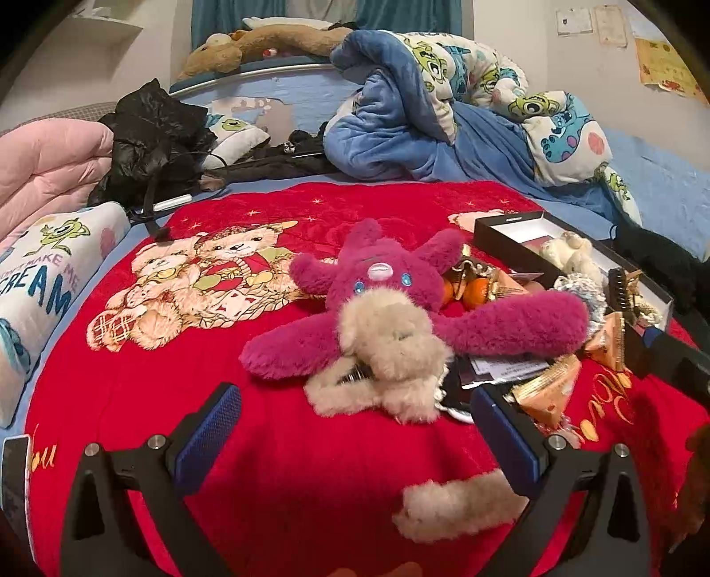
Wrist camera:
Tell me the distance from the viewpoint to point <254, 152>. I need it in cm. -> Its depth is about 93.4 centimetres.
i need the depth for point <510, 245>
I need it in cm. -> Looks like 30.9 centimetres.
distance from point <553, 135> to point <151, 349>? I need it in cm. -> 111.4 centimetres
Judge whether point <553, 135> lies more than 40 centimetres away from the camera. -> Yes.
